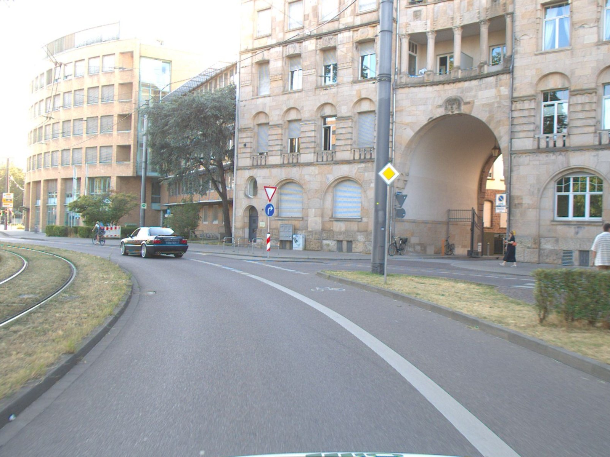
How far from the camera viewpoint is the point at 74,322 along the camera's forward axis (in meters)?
9.10

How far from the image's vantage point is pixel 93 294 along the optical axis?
12627 millimetres

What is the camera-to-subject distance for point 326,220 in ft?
131

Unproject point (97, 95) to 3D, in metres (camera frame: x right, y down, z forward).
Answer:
(-25.44, -15.52, 76.12)

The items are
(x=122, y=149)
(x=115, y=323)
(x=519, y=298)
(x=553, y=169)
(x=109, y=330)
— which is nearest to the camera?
(x=109, y=330)

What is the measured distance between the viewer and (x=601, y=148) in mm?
28921

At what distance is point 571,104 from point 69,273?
24.4 metres

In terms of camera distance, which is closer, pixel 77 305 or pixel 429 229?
pixel 77 305

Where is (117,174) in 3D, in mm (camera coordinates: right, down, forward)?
(-22229, -6138, 73822)

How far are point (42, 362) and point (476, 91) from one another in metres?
31.1

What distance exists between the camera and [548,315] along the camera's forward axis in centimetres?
907

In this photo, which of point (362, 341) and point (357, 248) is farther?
point (357, 248)

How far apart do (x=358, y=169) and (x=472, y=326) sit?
2911cm

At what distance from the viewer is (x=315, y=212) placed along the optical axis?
40.2m

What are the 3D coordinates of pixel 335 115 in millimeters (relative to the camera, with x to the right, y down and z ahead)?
(1966, -6950, 39787)

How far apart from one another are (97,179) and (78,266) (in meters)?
58.8

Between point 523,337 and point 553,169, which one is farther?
point 553,169

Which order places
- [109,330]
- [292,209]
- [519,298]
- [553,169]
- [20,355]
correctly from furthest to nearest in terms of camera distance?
1. [292,209]
2. [553,169]
3. [519,298]
4. [109,330]
5. [20,355]

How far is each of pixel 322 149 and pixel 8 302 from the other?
30832 mm

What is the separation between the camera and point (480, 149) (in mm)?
43300

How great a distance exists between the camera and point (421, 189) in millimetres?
39042

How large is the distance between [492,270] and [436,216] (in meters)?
15.5

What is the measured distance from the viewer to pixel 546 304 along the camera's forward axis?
29.6 ft
